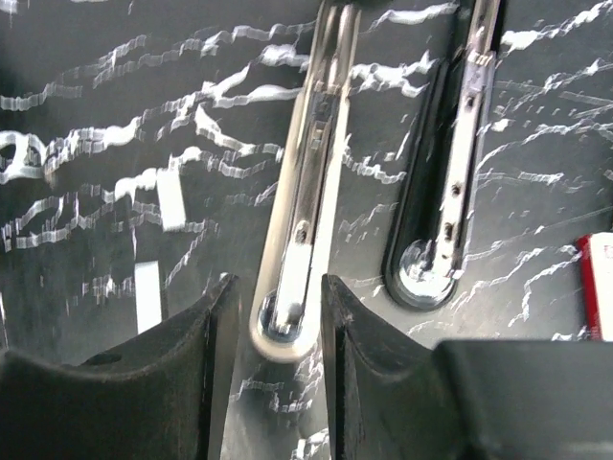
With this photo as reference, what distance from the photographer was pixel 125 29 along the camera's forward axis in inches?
10.15

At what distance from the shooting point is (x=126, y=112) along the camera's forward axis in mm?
243

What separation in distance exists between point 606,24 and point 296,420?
1.084 feet

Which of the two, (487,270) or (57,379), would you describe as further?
(487,270)

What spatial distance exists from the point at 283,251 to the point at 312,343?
50 millimetres

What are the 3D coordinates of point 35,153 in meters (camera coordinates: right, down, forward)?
(-0.154, -0.043, 0.232)

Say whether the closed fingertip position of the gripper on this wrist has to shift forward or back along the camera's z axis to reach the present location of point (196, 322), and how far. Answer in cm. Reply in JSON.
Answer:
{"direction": "back", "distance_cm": 5.3}

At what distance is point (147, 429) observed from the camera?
6.1 centimetres

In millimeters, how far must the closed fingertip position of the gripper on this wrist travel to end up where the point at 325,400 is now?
94

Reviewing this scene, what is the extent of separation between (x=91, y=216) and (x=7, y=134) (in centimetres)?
7.2

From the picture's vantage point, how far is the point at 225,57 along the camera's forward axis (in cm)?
25.8

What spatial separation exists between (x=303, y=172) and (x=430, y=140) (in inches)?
3.34

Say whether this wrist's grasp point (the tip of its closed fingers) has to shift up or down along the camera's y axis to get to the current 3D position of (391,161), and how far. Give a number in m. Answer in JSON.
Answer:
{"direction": "up", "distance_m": 0.060}

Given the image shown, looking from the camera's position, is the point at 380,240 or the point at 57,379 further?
the point at 380,240

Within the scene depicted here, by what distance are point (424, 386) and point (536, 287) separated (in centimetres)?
22.6

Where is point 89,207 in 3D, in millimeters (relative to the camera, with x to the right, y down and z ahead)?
(-120, -12, 227)

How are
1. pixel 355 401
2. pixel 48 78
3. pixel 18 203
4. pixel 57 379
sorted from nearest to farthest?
pixel 57 379 < pixel 355 401 < pixel 18 203 < pixel 48 78

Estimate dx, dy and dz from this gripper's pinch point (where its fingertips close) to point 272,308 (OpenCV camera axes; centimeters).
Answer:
(-0.7, 2.1, 6.4)

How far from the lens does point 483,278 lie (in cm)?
23.5

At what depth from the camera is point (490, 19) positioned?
255 millimetres

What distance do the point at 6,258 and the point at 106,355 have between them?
0.183 metres

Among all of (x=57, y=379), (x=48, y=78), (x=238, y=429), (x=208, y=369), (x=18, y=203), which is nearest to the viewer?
(x=57, y=379)

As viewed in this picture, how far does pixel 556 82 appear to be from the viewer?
0.274 m

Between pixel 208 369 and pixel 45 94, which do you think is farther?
pixel 45 94

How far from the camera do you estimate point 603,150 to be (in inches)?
10.36

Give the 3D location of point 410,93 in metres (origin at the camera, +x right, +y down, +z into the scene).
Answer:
(0.065, -0.086, 0.262)

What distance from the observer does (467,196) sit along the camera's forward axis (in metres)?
0.215
